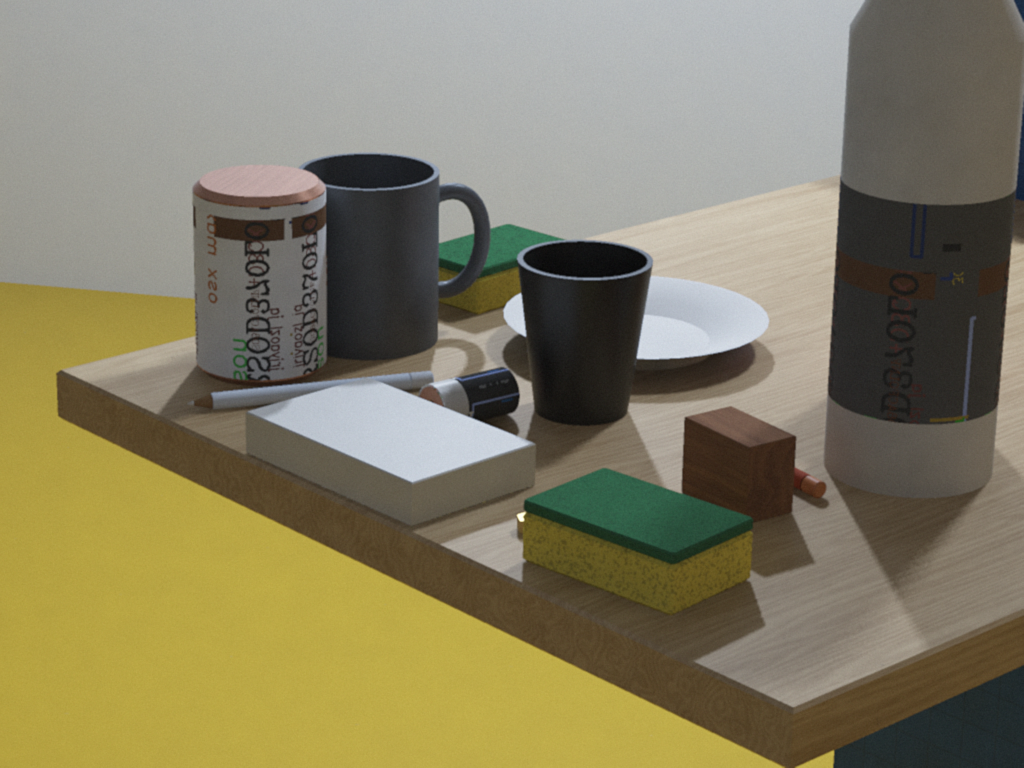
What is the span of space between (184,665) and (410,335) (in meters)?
1.48

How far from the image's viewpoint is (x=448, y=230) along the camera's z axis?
4.09 metres

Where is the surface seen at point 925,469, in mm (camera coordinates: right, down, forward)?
(210, 43, 1403)

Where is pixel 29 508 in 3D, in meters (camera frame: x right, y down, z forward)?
(-0.596, 0.154, 3.419)

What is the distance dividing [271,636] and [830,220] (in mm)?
1354

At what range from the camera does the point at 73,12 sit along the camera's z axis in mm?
4106

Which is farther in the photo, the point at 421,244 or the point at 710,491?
the point at 421,244

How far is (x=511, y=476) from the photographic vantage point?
4.593 ft

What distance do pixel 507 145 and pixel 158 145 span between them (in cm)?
53.6

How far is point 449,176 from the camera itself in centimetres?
406.5

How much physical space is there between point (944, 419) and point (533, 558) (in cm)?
23.2

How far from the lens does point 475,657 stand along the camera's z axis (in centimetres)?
304.0

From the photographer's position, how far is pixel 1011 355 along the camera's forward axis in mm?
1621

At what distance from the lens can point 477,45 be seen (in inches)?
157.09

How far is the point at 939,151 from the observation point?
134.7cm

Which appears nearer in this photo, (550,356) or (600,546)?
(600,546)
